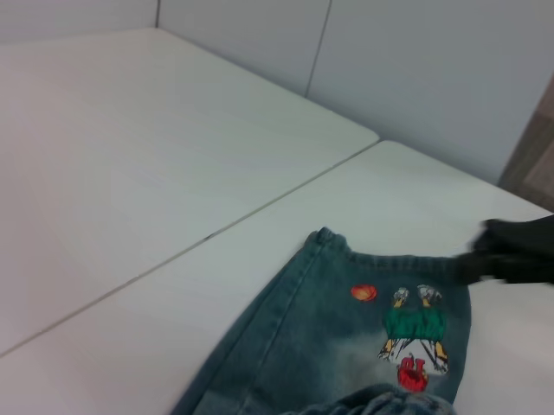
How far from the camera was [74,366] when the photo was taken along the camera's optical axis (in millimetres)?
421

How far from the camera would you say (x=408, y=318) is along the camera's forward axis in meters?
0.540

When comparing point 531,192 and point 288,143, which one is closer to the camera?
point 288,143

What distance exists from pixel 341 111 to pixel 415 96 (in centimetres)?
14.6

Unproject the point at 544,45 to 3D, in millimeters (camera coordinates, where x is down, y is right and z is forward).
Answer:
(-240, 397, 771)

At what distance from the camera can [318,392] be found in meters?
0.439

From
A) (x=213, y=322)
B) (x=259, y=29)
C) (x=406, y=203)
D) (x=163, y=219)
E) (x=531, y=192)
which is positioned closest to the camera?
(x=213, y=322)

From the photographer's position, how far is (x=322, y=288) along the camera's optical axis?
553 millimetres

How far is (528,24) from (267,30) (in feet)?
1.529

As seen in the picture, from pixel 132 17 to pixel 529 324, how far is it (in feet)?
3.126

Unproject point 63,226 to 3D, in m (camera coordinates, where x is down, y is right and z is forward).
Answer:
(0.016, -0.218, 0.559)

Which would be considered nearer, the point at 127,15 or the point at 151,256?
the point at 151,256

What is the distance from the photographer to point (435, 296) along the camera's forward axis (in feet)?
1.899

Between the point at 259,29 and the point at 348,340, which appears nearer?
the point at 348,340

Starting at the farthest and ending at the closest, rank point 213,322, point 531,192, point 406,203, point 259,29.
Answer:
point 531,192, point 259,29, point 406,203, point 213,322

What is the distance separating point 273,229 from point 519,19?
493 millimetres

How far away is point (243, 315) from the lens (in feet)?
1.627

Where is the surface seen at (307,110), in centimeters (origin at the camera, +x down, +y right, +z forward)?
(-18.4, 6.7, 96.8)

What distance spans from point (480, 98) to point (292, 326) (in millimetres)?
551

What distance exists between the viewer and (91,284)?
19.55 inches

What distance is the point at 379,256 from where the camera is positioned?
621 millimetres

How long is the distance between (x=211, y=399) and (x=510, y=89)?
2.203ft

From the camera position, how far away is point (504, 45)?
31.51 inches
